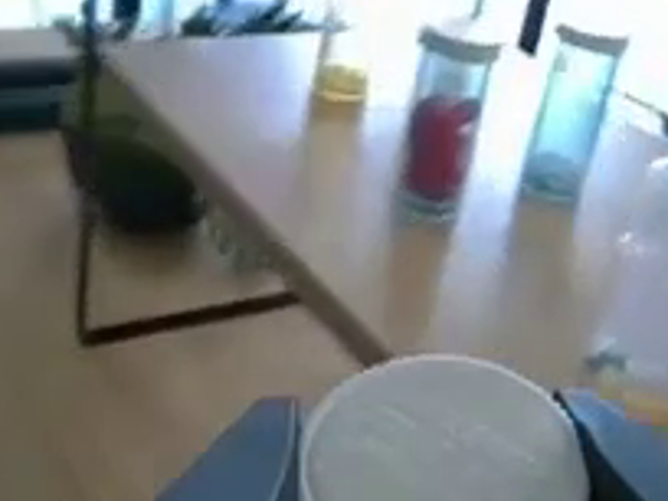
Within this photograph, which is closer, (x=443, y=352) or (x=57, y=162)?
(x=443, y=352)

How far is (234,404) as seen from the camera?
1.568ft

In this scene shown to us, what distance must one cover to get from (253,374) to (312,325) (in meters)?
0.06

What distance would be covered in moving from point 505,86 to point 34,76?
0.38 m

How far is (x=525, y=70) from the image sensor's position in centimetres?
47.9

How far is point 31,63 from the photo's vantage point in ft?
2.40

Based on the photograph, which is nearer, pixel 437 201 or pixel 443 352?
pixel 443 352

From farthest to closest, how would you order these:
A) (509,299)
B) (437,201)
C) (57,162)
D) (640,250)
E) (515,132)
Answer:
(57,162)
(515,132)
(437,201)
(509,299)
(640,250)

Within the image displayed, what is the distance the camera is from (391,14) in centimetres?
42.0

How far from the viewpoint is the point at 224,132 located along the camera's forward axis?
378mm

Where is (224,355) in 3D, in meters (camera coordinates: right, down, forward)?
(-0.052, 0.050, 0.508)

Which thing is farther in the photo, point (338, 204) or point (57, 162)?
point (57, 162)

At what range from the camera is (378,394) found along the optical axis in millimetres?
97

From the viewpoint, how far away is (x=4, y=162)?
2.091 feet

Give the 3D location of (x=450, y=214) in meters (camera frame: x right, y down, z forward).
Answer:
(0.038, -0.012, 0.347)

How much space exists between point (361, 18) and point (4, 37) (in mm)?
475

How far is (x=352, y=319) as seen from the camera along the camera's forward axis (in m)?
0.29

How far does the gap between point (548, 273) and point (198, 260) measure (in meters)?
0.29

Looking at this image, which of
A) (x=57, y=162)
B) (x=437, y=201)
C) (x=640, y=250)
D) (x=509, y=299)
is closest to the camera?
(x=640, y=250)

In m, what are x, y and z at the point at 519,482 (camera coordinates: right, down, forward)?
(0.016, 0.020, 0.089)

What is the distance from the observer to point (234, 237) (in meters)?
0.58

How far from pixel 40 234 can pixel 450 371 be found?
0.51 meters

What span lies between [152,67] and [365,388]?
1.119ft
